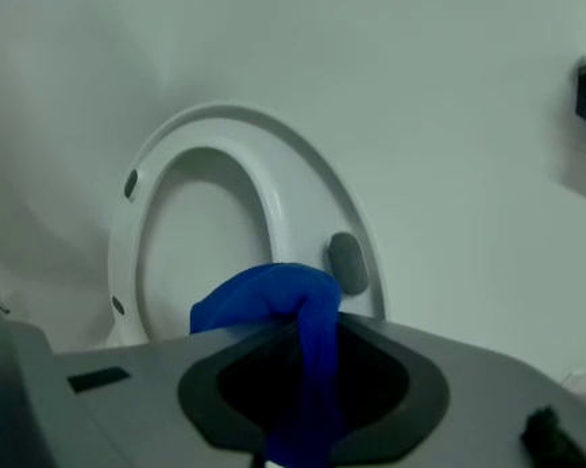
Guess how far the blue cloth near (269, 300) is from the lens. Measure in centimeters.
11 centimeters
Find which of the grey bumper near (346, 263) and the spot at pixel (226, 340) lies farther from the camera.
the grey bumper near (346, 263)
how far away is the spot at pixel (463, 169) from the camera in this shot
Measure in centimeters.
27 centimeters
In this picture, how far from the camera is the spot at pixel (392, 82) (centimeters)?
27 centimeters
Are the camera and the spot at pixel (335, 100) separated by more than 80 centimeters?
no
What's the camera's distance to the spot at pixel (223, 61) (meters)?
0.41 meters
